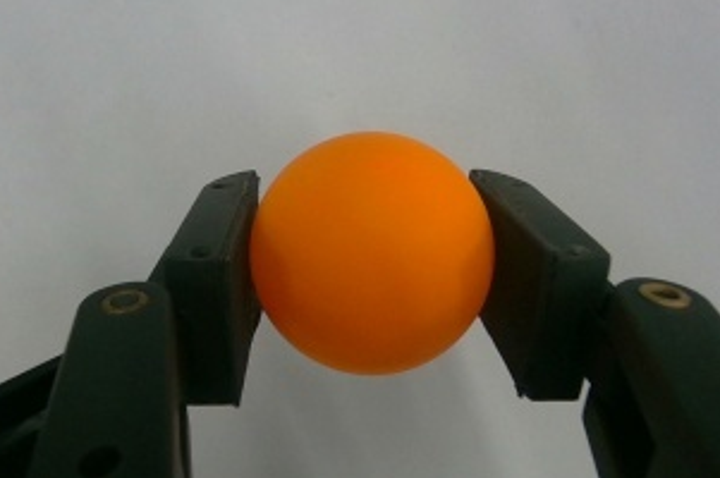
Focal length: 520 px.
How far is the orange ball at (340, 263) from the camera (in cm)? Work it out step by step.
Actual span ≈ 4.2 cm
Edges: (257, 291), (486, 215)
Span in the image = √((486 − 257)² + (291 − 215)²) = 241 px
Depth = focal length × actual span / span in the image = 520 × 4.2 / 241 = 9.1 cm
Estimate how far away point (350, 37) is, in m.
0.160
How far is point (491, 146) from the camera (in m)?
0.156
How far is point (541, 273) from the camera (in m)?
0.077
